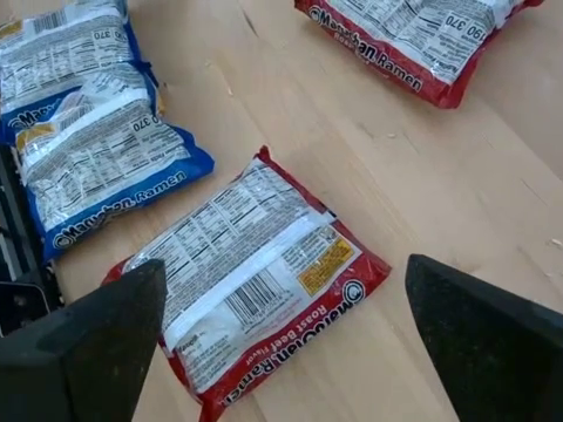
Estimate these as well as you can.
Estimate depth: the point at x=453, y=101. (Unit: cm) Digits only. 25.0
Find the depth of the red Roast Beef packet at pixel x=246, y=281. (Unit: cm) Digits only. 20.3
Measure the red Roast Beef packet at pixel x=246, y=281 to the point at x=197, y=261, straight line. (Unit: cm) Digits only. 3.1
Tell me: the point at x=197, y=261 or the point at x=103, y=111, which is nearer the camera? point at x=197, y=261
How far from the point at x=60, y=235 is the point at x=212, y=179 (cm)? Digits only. 11.2
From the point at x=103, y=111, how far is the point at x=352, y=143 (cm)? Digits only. 17.3
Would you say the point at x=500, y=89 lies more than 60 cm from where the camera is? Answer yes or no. no
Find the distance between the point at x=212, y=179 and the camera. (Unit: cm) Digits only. 26.8
